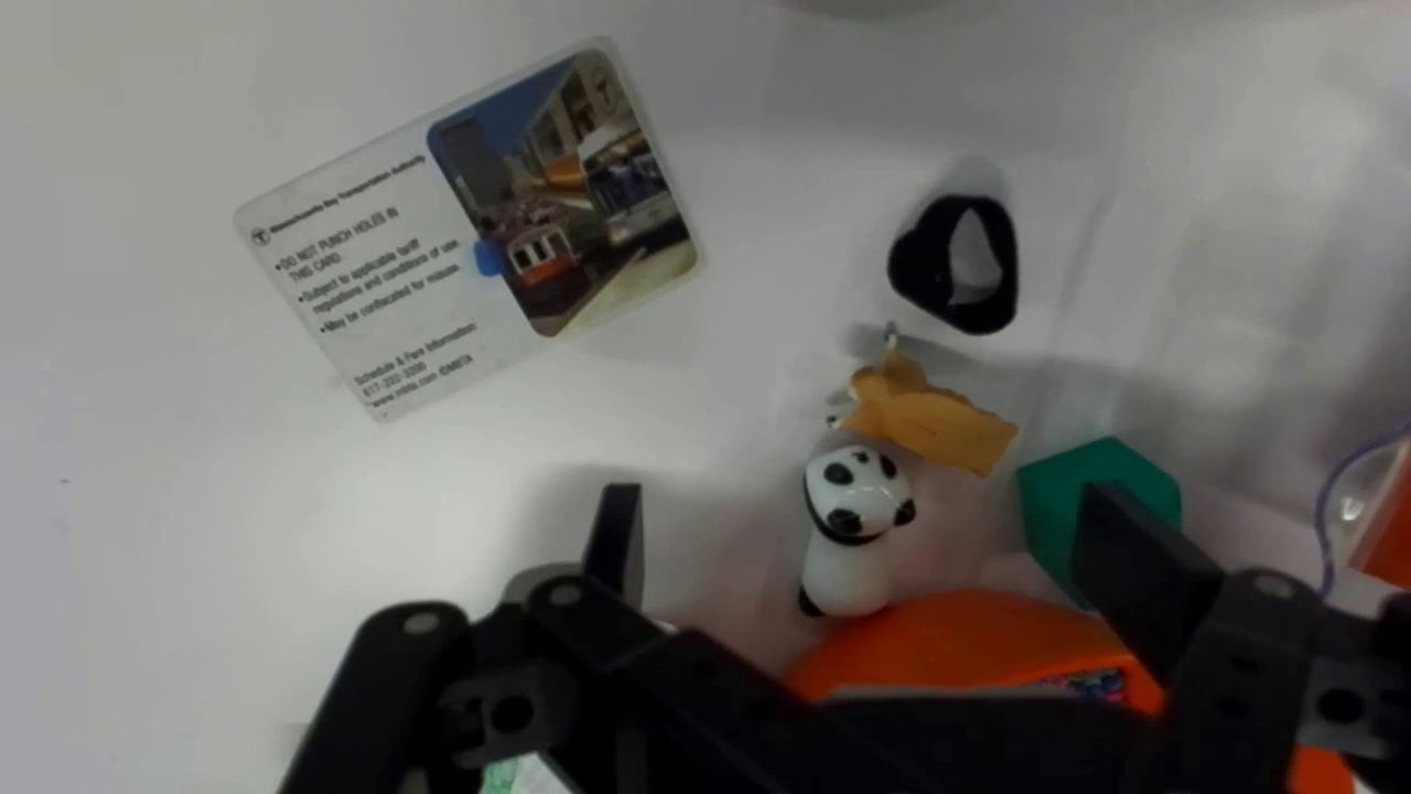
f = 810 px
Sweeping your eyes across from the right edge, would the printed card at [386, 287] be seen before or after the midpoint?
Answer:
after
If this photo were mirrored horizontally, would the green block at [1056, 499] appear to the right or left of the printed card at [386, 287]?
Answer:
left
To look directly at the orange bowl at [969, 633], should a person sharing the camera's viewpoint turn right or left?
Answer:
right
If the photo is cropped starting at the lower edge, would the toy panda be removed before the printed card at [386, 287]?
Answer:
yes
